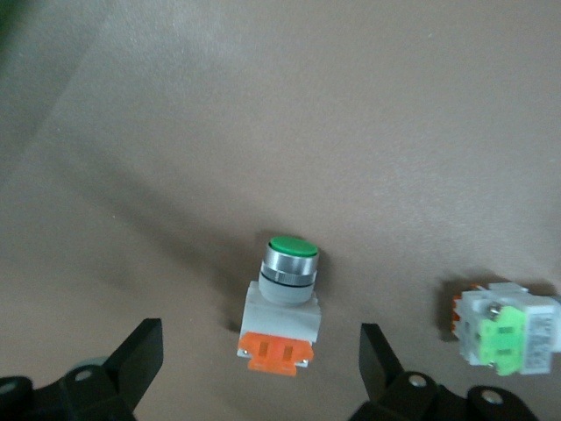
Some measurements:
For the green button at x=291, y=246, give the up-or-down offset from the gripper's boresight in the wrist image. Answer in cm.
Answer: 4.7 cm up
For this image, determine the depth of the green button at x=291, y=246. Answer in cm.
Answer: 16.1 cm
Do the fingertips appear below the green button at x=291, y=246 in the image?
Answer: yes
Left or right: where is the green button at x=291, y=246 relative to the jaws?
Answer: right
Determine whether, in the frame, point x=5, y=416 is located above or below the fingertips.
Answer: below
